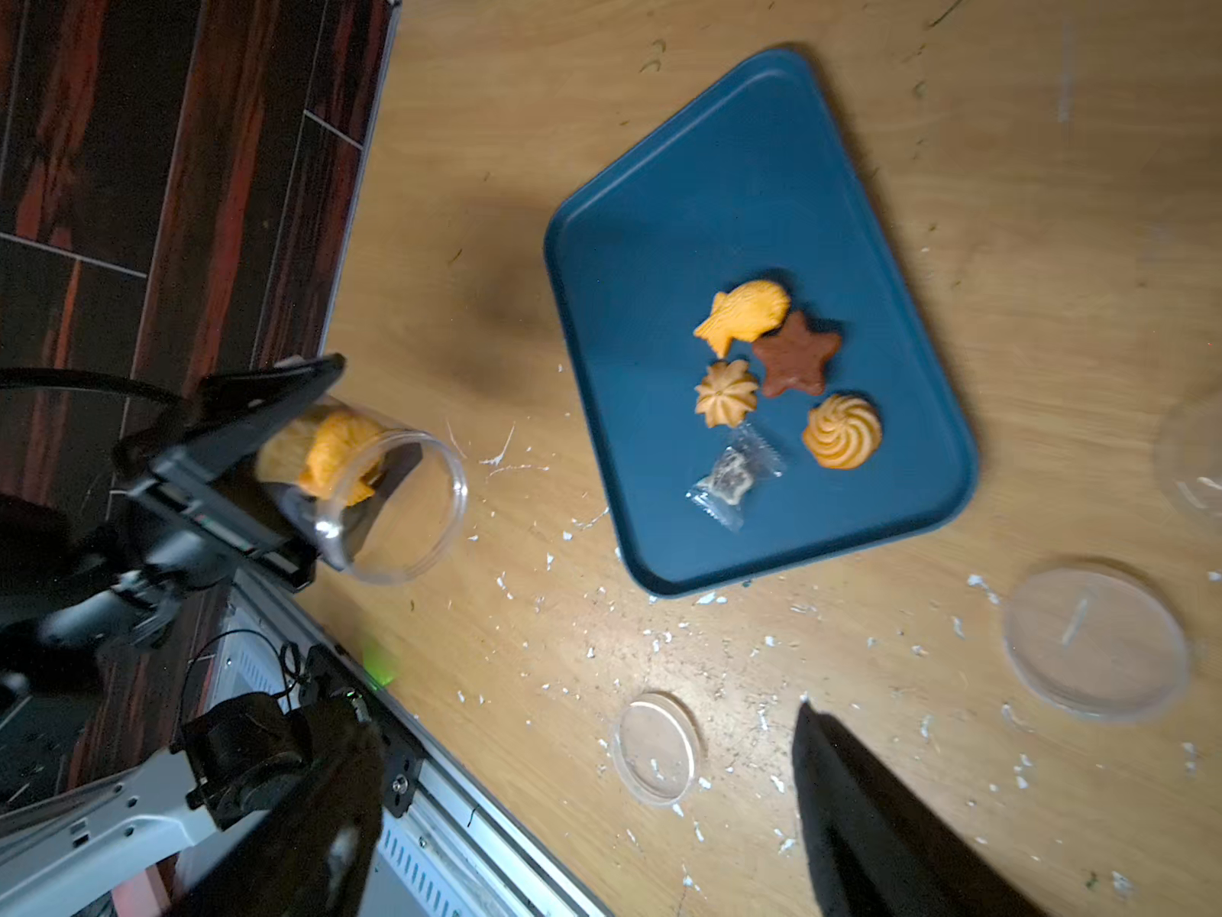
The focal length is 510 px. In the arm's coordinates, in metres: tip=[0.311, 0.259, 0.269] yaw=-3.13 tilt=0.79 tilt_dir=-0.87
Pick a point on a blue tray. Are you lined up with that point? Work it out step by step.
Blue tray: pixel (734, 199)
Where the gripper would land if lowered straight down: (816, 589)
Offset right in the image ≈ -0.040 m
Offset up in the image ≈ 0.245 m
Image right, in the arm's axes = (cos(yaw), sin(yaw)) = (cos(-3.13), sin(-3.13)) = (-1.000, -0.012)
Image up, in the arm's axes = (-sin(yaw), cos(yaw)) = (0.012, -1.000)
Move = offset right × image right + offset up × image up = -0.040 × (-1.000, -0.012) + 0.245 × (0.012, -1.000) = (0.043, -0.245) m
Target = tip + move = (0.311, 0.259) + (0.043, -0.245) = (0.354, 0.014) m
Length of the move = √(0.043² + (-0.245)²) = 0.249 m
Lined up (within 0.02 m)? 0.249 ≥ 0.02, so no
